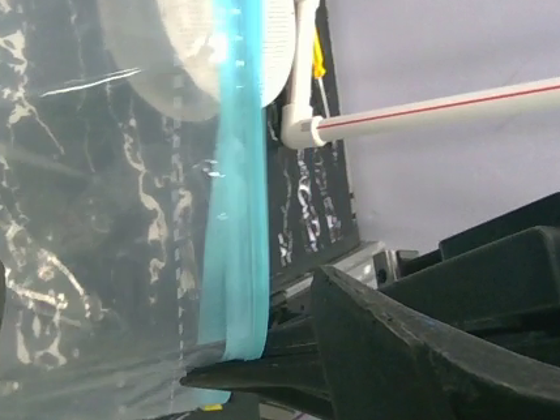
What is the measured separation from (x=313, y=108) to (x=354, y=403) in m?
0.637

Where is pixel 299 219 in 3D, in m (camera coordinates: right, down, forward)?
(0.020, 0.012, 0.696)

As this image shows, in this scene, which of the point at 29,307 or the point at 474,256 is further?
the point at 29,307

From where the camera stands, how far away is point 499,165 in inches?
30.32

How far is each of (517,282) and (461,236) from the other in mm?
38

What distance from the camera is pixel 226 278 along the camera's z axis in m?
0.171

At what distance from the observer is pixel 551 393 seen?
2.86 inches

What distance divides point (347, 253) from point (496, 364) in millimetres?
717

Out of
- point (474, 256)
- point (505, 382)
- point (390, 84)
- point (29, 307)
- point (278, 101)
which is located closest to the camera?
point (505, 382)

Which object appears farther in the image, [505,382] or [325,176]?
[325,176]

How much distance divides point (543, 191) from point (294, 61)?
1.119 feet

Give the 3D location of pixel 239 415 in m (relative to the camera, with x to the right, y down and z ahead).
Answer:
(-0.043, 0.211, 0.581)

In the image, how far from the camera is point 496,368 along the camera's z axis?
8.7 centimetres

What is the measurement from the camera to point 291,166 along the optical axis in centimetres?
68.4

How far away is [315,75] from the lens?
733 mm

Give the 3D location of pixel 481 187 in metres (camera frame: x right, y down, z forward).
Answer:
(0.250, -0.029, 0.787)

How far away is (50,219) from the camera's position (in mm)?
393

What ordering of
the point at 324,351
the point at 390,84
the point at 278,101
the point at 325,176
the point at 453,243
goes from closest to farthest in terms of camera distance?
the point at 324,351 → the point at 453,243 → the point at 278,101 → the point at 325,176 → the point at 390,84

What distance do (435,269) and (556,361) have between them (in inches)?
1.54

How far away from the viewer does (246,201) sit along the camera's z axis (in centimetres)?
16.5

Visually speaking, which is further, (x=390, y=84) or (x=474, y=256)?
(x=390, y=84)

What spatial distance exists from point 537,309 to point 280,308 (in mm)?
493

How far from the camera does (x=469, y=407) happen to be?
80 mm
